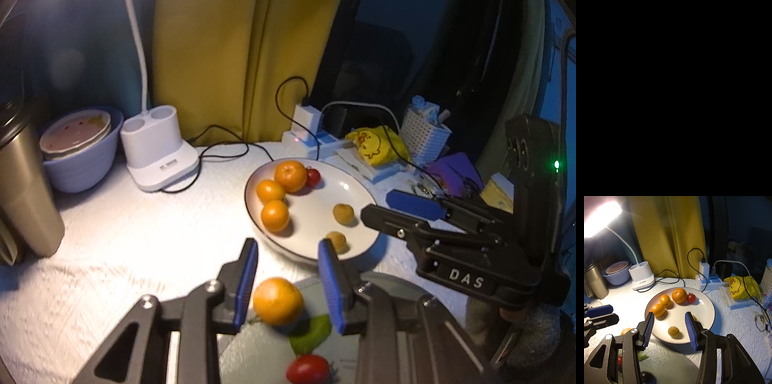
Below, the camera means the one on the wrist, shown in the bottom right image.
Question: How far off is the power strip near <709, 281> from whoever took this picture in cm? Round it.
Answer: Depth: 31 cm.

Question: how far away is the yellow bag near <741, 287> from the camera in this shot
Answer in cm. Round it.
Answer: It's about 22 cm away.

Question: If you measured from the camera, how much farther would the point at <600, 262> be than the cherry tomato near <691, 297> in cm? Round it.
Answer: About 5 cm.

Question: Let me know the depth of the grey plate near <670, 357>. Answer in cm. Round it.
Answer: The camera is 15 cm from the grey plate near <670, 357>.

Question: Can you tell me whether the white plate near <699, 311> or the point at <719, 293> is closer to the camera?
Answer: Closer: the white plate near <699, 311>

Question: How far away does the point at <612, 298> sit from the point where this was shot in cm? Round it.
Answer: It's about 29 cm away.

Question: For this photo, is the point at <643, 333> or the point at <635, 264> closer to the camera?
Answer: The closer one is the point at <643, 333>.

